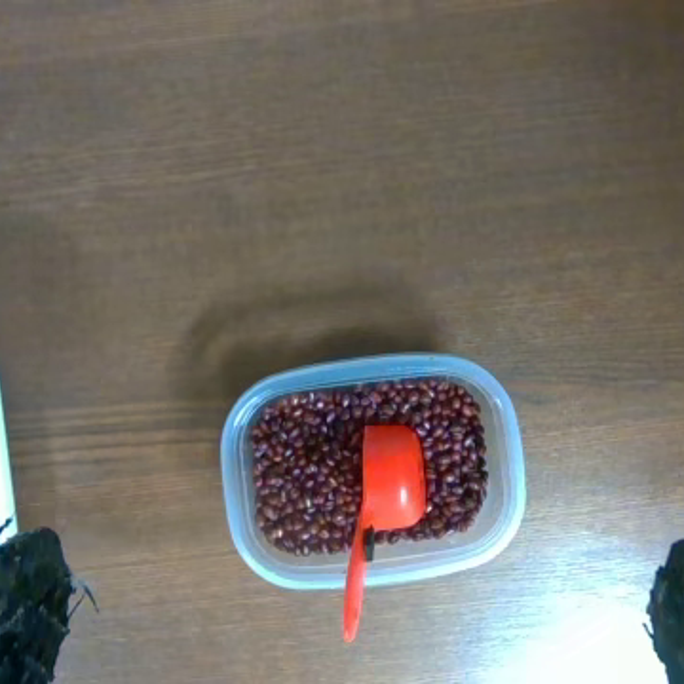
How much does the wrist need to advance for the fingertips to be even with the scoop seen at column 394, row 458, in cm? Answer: Approximately 20.5 centimeters.
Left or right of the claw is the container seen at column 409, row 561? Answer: Pretty sure it's right.
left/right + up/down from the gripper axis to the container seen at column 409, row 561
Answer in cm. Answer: Move 2.1 centimeters to the right and 17.6 centimeters down.
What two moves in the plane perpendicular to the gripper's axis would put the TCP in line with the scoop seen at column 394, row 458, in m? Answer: To center the scoop seen at column 394, row 458 on the tool axis, the gripper moves 0.012 meters to the right and 0.125 meters down.
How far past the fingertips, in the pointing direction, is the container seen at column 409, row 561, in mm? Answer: 182 millimeters along the approach axis.
